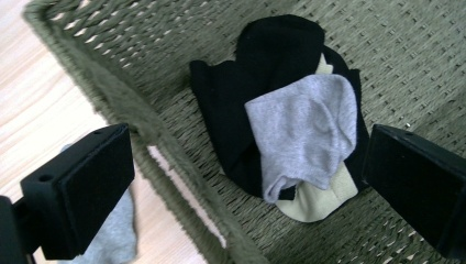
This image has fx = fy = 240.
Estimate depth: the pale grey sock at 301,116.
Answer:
17.9 centimeters
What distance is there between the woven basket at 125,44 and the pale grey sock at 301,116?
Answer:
15.2 centimeters
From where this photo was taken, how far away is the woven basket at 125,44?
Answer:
19.4 centimeters
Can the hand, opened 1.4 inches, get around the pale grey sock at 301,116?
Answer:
no
